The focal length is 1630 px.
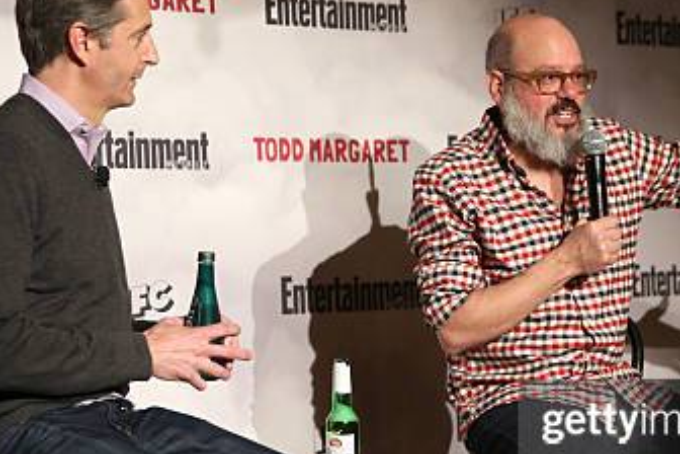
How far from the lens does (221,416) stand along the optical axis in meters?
3.67

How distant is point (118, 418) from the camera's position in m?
2.79

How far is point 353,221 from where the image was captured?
12.7 ft

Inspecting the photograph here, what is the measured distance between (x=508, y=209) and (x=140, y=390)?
88cm

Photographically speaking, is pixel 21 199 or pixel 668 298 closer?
pixel 21 199

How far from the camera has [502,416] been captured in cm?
330

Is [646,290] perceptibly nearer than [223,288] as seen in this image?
No

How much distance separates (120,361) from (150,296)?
89 cm

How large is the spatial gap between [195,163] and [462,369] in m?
0.75

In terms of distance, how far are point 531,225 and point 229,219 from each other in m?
0.69

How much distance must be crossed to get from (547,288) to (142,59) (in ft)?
2.99

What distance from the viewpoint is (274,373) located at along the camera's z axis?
3.75 metres

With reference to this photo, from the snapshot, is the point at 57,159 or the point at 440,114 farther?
the point at 440,114

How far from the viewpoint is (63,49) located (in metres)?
2.85

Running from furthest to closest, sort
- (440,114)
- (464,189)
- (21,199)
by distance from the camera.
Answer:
(440,114), (464,189), (21,199)

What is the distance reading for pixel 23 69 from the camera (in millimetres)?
3419

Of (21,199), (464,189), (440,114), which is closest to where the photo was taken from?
(21,199)

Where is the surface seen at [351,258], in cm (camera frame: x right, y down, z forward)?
(3, 7, 388)

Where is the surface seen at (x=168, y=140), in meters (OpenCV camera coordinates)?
(-0.37, -0.19, 3.59)

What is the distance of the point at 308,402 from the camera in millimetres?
3794

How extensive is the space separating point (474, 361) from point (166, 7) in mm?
1021

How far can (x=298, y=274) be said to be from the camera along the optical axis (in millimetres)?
3785

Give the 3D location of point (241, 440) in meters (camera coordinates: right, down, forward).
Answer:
(-0.18, 0.39, 2.94)
